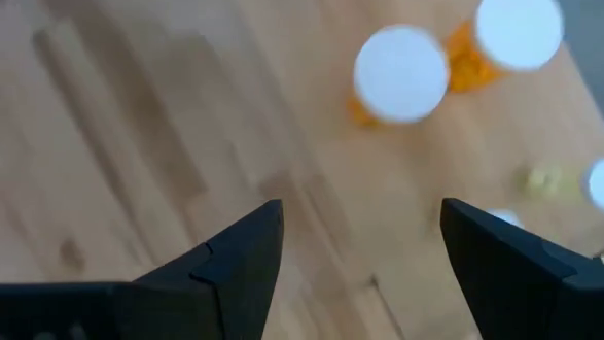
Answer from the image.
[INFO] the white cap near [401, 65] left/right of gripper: Right
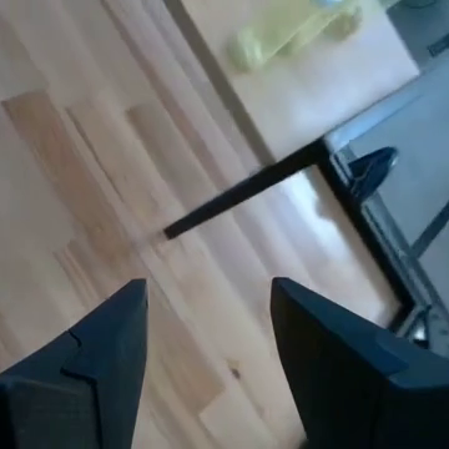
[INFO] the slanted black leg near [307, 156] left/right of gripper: Right
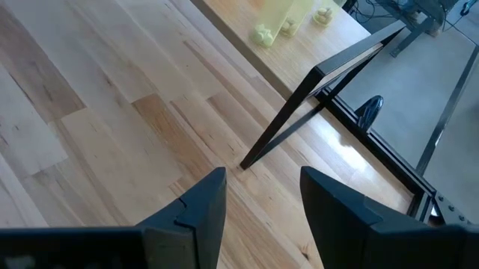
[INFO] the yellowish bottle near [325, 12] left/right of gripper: Right
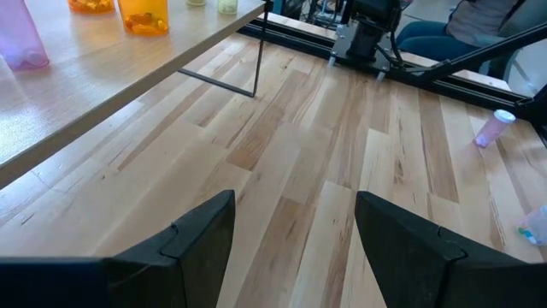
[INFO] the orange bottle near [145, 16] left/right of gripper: Left
